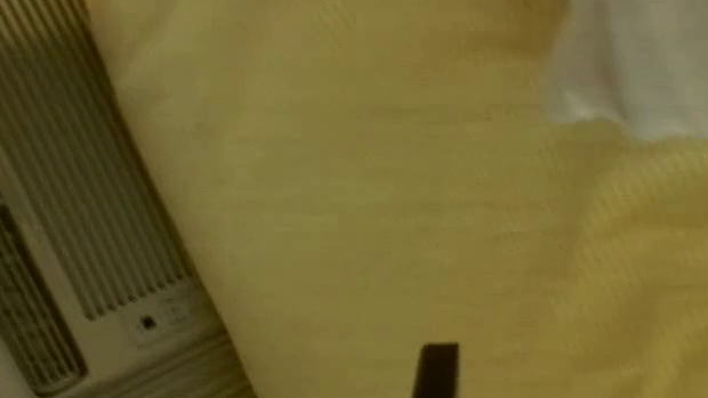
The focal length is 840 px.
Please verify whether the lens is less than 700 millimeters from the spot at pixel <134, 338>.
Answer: no
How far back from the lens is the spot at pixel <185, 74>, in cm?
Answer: The spot at pixel <185, 74> sits about 82 centimeters away.
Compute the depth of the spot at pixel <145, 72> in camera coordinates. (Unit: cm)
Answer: Around 89 centimeters.
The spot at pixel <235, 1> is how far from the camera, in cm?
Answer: Somewhere near 71 centimeters.
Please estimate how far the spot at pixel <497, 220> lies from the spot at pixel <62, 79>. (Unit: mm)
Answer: Roughly 655 millimeters.
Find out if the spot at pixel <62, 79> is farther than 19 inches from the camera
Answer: yes
